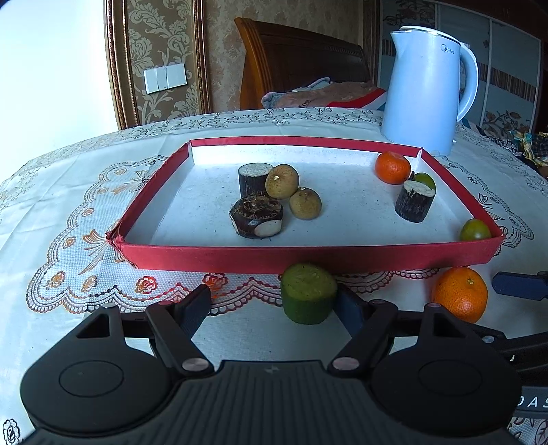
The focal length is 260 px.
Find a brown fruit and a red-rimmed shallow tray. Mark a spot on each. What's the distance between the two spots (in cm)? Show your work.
Brown fruit: pixel (282, 179), depth ≈ 20.8 cm
Red-rimmed shallow tray: pixel (175, 226), depth ≈ 22.3 cm
Gap in the image plane ≈ 10.3 cm
Depth gap = 22.3 - 20.8 = 1.5 cm
Straight-line distance = √(gap in the image plane² + depth gap²) = √(10.3² + 1.5²) = 10.4 cm
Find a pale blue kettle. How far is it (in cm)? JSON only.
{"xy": [423, 109], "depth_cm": 35.0}
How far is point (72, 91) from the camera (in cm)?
54.1
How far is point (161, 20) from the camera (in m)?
0.63
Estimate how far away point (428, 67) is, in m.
0.31
